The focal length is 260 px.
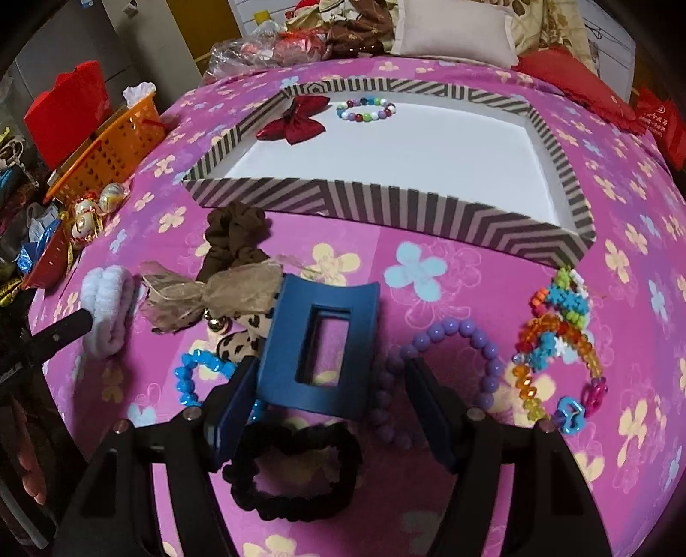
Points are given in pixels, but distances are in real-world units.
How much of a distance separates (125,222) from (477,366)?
41.9 centimetres

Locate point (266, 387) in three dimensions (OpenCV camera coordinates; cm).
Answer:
(-2.8, 4.1, 10.6)

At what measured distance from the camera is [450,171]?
186 millimetres

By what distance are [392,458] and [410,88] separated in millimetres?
360

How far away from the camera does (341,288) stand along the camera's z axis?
129 mm

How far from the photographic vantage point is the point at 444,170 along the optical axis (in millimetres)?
187

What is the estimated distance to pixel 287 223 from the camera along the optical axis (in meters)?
0.191

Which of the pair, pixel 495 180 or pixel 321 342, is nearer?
pixel 321 342

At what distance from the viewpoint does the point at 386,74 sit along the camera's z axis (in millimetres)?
341

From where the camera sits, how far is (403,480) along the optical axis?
0.099 meters

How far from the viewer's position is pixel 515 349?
11.5 cm

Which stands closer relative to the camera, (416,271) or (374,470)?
(374,470)

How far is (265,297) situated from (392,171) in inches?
5.99

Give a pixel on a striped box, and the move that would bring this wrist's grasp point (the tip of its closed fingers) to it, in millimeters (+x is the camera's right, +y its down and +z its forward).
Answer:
(385, 202), offset (32, -92, 21)

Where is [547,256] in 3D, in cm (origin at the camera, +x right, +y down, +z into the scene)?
(13.8, -2.3, 12.4)

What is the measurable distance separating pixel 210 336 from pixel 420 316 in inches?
5.15

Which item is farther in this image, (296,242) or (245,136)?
(245,136)

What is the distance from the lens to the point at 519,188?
0.165m
